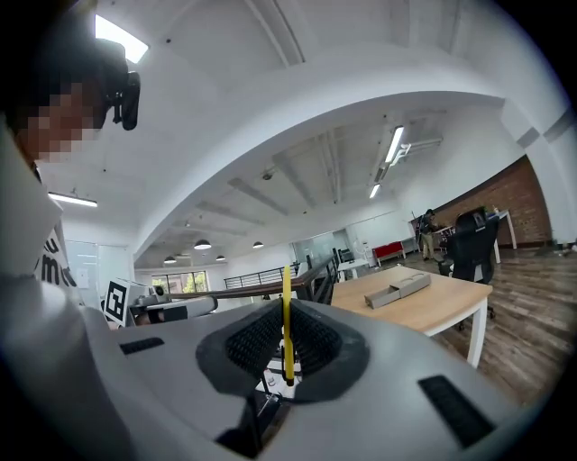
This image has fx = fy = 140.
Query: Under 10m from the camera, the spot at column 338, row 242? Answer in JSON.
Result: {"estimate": true}
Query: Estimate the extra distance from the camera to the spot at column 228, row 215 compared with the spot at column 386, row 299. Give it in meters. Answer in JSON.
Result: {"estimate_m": 4.27}
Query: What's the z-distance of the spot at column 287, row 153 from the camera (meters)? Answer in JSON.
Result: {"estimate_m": 2.90}
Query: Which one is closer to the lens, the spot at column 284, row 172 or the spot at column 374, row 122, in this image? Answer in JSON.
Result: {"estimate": "spot at column 374, row 122"}
